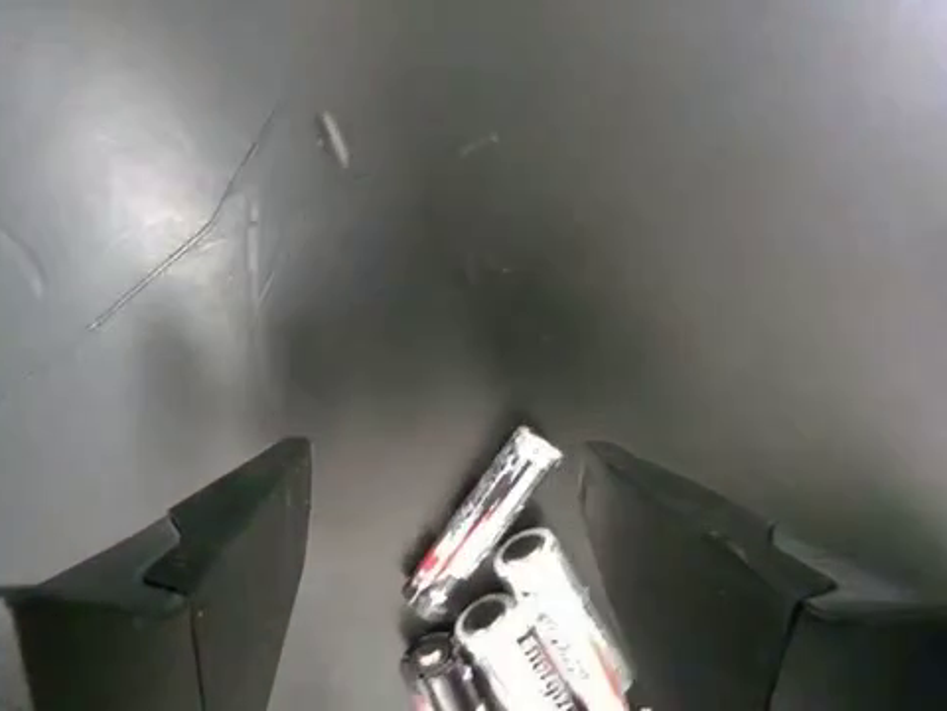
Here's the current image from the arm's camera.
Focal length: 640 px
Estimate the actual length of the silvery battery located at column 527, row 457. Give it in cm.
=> 4.6 cm
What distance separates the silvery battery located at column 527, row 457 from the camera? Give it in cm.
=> 12.7 cm
